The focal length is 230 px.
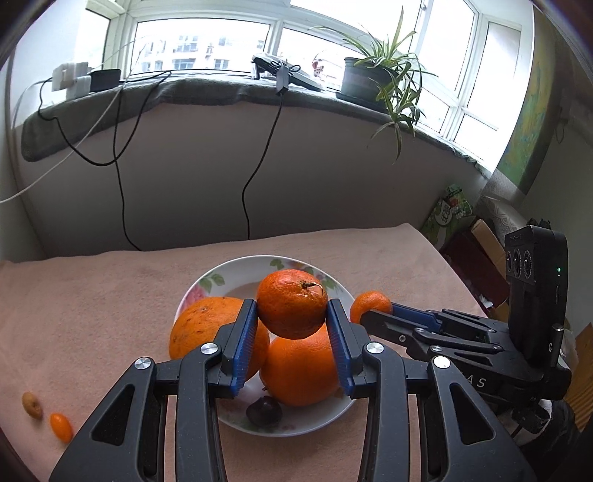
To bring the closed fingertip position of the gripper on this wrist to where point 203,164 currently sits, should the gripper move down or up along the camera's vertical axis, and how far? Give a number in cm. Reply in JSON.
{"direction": "up", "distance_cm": 16.9}

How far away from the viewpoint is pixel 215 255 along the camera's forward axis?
0.897ft

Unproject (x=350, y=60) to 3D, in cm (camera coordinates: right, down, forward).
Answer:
(13.4, -43.2, 38.5)

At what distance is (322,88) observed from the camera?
1.844ft

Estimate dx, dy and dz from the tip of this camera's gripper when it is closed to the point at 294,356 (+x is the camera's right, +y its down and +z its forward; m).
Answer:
(0.001, 0.038, 0.009)

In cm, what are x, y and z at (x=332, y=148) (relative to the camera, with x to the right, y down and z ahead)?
(7.8, -19.3, 41.3)

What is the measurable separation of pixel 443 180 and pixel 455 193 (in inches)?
2.73

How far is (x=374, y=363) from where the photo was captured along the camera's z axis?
0.230 ft

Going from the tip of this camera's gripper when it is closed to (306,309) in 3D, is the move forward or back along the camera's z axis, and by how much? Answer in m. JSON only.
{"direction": "back", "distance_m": 0.023}

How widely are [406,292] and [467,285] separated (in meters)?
0.57

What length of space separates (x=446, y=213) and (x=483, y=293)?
322mm

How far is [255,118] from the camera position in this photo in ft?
1.05

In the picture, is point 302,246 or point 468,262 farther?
point 468,262

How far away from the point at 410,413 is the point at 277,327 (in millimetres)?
189

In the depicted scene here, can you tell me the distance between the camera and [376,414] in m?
0.05

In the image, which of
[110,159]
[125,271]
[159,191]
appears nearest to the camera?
[125,271]

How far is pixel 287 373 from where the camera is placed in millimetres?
134

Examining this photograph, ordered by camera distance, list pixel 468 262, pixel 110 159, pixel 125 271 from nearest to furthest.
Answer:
pixel 125 271 → pixel 110 159 → pixel 468 262

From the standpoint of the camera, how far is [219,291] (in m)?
0.21

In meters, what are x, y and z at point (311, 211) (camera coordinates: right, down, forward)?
(0.044, -0.077, 0.503)

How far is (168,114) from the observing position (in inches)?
10.17

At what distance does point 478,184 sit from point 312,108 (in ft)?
3.00

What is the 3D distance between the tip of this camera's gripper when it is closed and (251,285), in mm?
109

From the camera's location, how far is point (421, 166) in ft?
1.79

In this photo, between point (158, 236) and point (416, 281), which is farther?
point (158, 236)

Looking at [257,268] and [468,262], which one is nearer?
[257,268]

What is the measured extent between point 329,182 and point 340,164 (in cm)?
4.6
